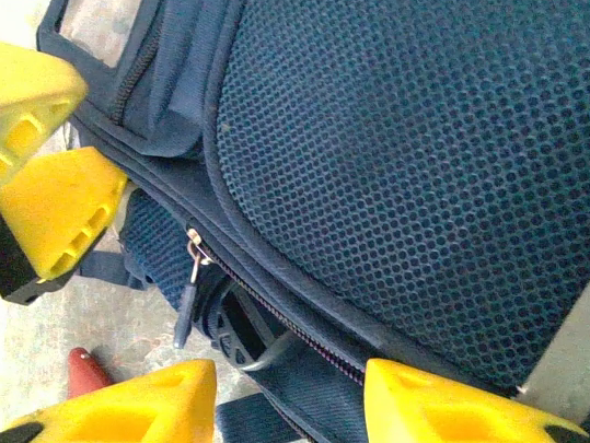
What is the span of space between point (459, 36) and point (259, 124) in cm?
5.7

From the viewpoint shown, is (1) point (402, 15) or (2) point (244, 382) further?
(2) point (244, 382)

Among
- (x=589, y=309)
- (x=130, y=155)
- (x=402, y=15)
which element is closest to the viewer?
(x=589, y=309)

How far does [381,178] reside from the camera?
0.101 m

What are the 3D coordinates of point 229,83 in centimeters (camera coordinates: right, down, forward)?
(-2.0, -4.1, 12.7)

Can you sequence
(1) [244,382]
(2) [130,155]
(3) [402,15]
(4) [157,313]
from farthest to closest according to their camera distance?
(4) [157,313], (1) [244,382], (2) [130,155], (3) [402,15]

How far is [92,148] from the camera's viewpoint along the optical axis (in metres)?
0.189

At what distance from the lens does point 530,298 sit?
84 mm

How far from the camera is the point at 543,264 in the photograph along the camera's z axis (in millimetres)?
82

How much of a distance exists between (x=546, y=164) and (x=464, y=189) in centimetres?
1.6

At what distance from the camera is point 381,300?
10.2 cm

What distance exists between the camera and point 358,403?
117mm

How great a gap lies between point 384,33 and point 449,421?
84mm

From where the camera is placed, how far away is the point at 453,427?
7.3 centimetres

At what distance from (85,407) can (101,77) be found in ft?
0.540

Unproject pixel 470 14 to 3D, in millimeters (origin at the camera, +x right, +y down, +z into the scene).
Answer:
(36, -43, 88)

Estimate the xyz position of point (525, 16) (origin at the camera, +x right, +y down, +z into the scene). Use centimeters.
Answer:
(4.5, -4.0, 8.2)

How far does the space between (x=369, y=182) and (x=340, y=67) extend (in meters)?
0.030

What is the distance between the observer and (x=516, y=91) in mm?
83

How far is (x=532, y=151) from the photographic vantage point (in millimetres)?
83

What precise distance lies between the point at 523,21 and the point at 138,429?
0.339 feet

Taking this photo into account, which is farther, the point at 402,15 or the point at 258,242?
the point at 258,242

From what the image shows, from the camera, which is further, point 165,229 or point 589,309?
point 165,229
